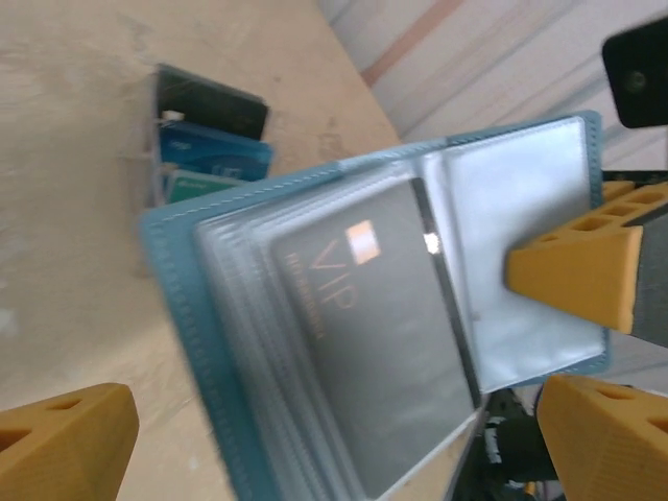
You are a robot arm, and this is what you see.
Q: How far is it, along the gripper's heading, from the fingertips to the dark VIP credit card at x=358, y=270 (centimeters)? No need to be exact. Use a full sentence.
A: Projected onto the approach axis, the distance from the fingertips to the dark VIP credit card at x=358, y=270 comes to 3cm.
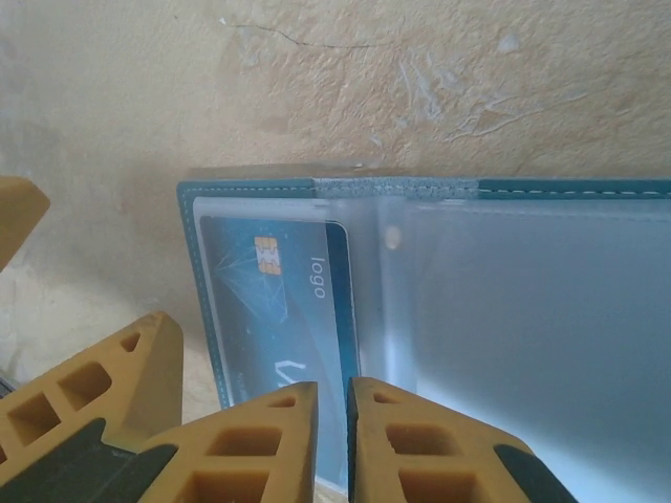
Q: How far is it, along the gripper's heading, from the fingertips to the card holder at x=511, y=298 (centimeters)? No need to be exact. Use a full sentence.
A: Projected onto the approach axis, the distance from the fingertips to the card holder at x=511, y=298 comes to 1cm.
